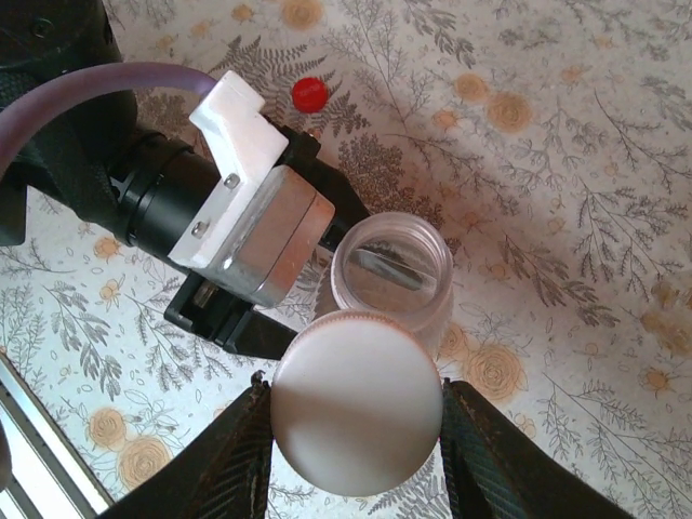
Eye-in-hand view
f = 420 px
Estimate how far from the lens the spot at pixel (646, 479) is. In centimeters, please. It's 29.1 cm away.
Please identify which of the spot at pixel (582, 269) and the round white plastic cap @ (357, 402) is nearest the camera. The nearer one is the round white plastic cap @ (357, 402).
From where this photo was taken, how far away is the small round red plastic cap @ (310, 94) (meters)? The camera is 0.361 m from the small round red plastic cap @ (310, 94).
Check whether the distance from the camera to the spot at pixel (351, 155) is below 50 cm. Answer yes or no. Yes.
